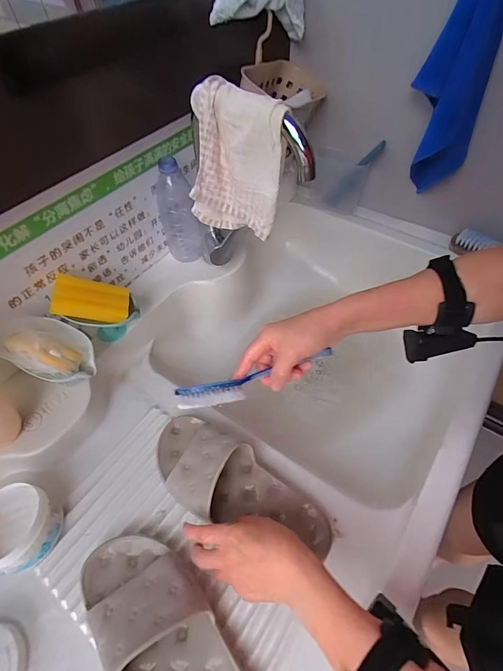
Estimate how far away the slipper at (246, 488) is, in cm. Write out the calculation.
Opposite edges: (156, 447), (332, 540)
Actual size across the line of sight ≈ 25.4 cm
Size in the image = √((332 - 156)² + (540 - 447)²) = 199 px
Focal length ≈ 360 px
Distance = focal length × actual size / size in the image = 360 × 25.4 / 199 = 45.9 cm
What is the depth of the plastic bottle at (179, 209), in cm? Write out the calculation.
Opposite edges: (162, 157), (190, 262)
Actual size across the line of sight ≈ 20.0 cm
Size in the image = √((190 - 162)² + (262 - 157)²) = 109 px
Distance = focal length × actual size / size in the image = 360 × 20.0 / 109 = 66.1 cm
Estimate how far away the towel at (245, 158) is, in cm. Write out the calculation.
Opposite edges: (231, 83), (224, 229)
Actual size across the line of sight ≈ 20.8 cm
Size in the image = √((231 - 224)² + (229 - 83)²) = 146 px
Distance = focal length × actual size / size in the image = 360 × 20.8 / 146 = 51.3 cm
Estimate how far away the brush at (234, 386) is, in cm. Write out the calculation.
Opposite edges: (174, 395), (331, 354)
Actual size across the line of sight ≈ 18.8 cm
Size in the image = √((331 - 174)² + (395 - 354)²) = 162 px
Distance = focal length × actual size / size in the image = 360 × 18.8 / 162 = 41.8 cm
